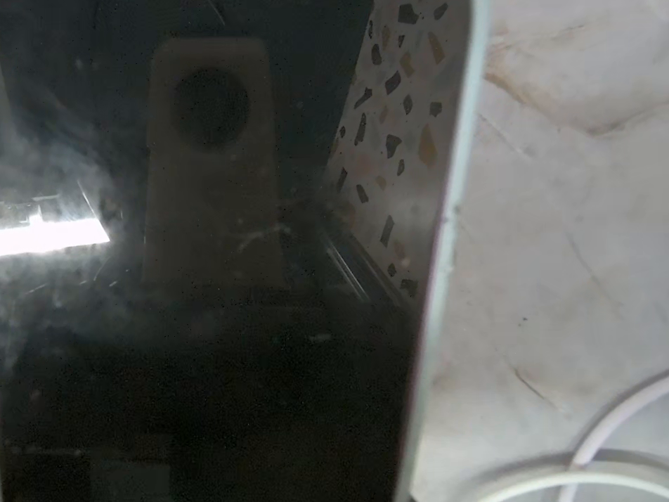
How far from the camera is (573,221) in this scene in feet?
0.68

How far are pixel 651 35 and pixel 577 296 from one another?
0.09m

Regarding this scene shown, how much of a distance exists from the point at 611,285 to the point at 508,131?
6.2 centimetres

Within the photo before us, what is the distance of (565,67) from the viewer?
0.698 feet

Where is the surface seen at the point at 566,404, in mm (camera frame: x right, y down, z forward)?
(76, 50, 198)

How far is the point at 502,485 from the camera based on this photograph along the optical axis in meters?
0.19

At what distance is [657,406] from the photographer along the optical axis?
7.86 inches

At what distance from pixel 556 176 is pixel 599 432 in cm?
8.5

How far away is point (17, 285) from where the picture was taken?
63 mm

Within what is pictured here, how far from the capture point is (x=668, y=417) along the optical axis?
19.9 centimetres

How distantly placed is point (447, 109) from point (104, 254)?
2.13 inches

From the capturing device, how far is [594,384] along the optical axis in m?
0.20

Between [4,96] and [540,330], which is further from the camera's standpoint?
[540,330]

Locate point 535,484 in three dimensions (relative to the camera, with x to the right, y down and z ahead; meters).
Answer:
(0.065, 0.075, 0.192)

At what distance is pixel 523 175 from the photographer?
0.21m

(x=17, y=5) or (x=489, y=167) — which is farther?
(x=489, y=167)

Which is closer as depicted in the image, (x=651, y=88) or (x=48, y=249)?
(x=48, y=249)

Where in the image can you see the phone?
(185, 194)
